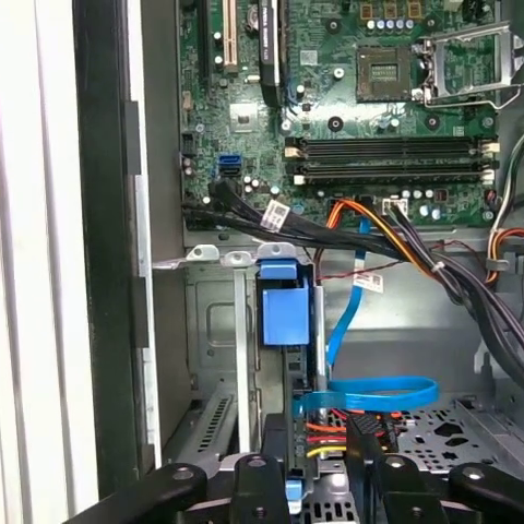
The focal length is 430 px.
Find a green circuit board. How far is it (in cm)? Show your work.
Pixel: (335, 40)
Endpoints: (180, 113), (495, 113)
Size in pixels = 495 - 180 = 315 px
True size ~ 24.5 cm
Depth = focal length * true size / size in pixels = 430 * 24.5 / 315 = 33.4 cm
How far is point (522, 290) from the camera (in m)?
0.28
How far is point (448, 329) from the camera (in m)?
0.36
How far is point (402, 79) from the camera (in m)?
0.33
